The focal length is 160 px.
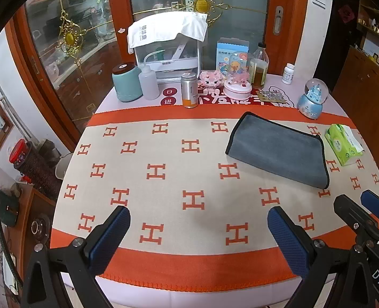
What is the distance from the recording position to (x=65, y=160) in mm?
1190

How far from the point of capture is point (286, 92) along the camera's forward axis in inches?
23.32

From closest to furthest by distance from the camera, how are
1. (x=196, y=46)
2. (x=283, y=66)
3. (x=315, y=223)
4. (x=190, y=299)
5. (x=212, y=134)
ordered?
(x=190, y=299) < (x=315, y=223) < (x=212, y=134) < (x=196, y=46) < (x=283, y=66)

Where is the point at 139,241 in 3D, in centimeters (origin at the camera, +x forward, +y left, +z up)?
(29.1, 10.4, -17.8)

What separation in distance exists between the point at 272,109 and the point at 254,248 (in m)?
0.458

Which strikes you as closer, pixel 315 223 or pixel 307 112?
pixel 315 223

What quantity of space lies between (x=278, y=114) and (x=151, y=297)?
62.9cm

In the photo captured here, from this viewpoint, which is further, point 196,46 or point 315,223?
point 196,46

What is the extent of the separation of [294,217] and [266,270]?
13.3cm

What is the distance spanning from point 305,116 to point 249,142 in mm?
310

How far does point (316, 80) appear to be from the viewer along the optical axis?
40.3cm

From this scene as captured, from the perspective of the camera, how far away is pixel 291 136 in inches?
16.75

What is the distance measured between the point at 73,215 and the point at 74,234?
2.03 inches

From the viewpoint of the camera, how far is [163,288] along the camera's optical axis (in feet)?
0.758

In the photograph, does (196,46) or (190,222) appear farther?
(196,46)

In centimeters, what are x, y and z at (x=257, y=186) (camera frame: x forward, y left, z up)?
(35.0, -15.6, -7.4)

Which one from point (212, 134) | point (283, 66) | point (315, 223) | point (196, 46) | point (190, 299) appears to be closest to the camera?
point (190, 299)

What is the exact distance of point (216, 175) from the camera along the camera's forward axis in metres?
0.376

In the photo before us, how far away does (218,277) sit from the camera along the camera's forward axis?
24.1 cm

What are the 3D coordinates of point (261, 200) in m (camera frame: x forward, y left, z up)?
(0.329, -0.160, -0.102)

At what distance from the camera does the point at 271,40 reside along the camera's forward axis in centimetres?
57.5

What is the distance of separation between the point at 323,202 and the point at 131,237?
1.543 ft

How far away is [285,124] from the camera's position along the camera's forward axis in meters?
0.470
